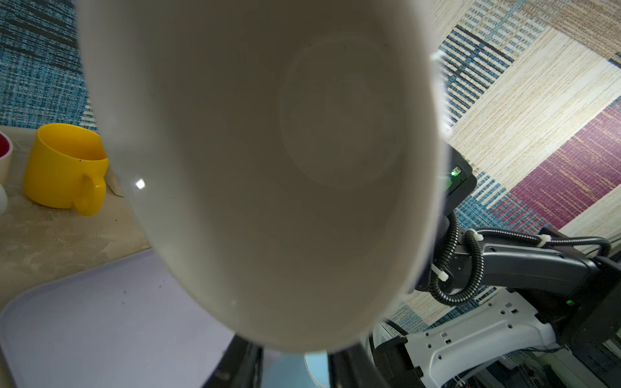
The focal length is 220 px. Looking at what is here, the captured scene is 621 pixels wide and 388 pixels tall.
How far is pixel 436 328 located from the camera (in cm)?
36.4

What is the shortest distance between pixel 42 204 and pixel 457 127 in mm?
863

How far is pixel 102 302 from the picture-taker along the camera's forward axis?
0.926 feet

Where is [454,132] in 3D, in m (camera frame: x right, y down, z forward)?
(0.421, -0.138, 0.584)

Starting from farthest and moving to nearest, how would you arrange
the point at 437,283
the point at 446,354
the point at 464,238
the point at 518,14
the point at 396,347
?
the point at 518,14
the point at 396,347
the point at 446,354
the point at 464,238
the point at 437,283

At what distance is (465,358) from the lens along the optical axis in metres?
0.324

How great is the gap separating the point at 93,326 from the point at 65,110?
0.429 meters

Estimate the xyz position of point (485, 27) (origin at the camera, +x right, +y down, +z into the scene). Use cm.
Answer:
(46.8, -37.0, 53.9)

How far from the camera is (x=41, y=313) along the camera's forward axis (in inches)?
9.52

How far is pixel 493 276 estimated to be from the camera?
0.266 meters

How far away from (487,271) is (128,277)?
1.593 ft

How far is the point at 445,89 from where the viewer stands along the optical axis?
1.904 feet

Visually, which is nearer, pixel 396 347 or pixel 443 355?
pixel 443 355

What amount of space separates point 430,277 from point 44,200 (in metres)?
0.519

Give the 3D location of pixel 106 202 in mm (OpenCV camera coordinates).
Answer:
(-344, 26, 391)

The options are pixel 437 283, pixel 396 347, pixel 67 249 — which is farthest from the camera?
pixel 396 347

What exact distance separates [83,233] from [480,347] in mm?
615

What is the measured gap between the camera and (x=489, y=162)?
1.842 feet

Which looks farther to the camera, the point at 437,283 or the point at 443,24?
the point at 443,24

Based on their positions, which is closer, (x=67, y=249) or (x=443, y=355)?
(x=67, y=249)

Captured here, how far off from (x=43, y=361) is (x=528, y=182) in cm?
90.5

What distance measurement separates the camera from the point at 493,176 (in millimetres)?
561

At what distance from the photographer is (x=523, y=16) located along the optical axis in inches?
20.14
